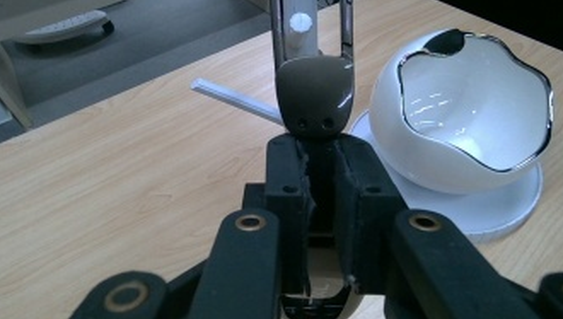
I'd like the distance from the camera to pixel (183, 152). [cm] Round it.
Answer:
~38 cm
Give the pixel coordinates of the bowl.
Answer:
(463, 118)
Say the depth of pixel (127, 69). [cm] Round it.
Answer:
~145 cm
